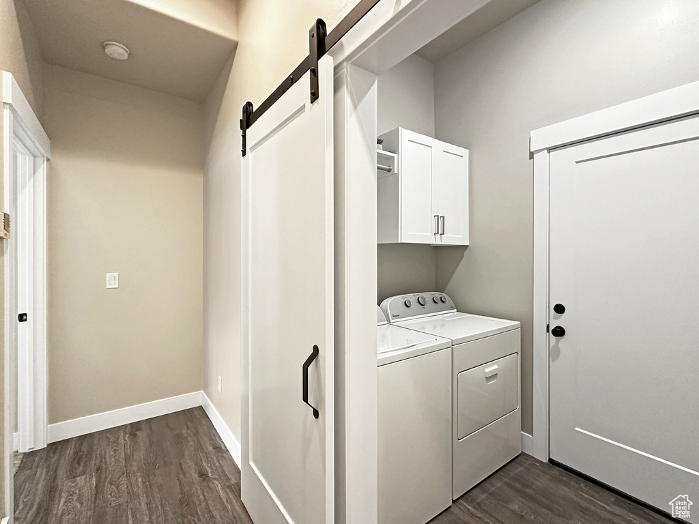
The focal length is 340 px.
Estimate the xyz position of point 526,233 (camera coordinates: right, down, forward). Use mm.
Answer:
(1181, -189, 2271)

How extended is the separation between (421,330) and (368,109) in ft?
4.22

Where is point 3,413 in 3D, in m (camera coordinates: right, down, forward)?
(-1.46, 0.64, 1.44)

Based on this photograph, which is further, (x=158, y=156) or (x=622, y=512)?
(x=158, y=156)

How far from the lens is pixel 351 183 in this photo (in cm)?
112

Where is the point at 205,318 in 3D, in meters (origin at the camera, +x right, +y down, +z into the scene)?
(-1.24, 0.48, 2.93)

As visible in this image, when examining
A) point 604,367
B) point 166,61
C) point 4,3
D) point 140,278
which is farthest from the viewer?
point 140,278

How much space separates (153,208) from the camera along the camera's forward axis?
276 cm

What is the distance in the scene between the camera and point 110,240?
260cm

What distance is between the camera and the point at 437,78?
2.84 meters

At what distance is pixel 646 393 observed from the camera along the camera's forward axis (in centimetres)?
178

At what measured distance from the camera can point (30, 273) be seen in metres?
2.24

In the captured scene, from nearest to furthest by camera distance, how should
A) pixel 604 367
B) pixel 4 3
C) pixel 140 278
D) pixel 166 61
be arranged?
pixel 4 3, pixel 604 367, pixel 166 61, pixel 140 278

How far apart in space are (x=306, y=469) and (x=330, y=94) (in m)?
1.28

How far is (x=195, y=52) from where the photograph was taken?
218cm

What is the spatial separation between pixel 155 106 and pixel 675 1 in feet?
10.9

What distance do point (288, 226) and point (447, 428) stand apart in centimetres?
128

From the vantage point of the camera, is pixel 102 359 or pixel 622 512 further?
pixel 102 359

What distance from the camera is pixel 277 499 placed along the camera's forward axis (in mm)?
1441

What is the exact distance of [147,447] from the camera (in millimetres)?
2307

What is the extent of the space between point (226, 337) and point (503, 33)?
2827 millimetres

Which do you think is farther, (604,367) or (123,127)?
(123,127)

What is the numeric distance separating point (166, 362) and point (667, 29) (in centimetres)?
385
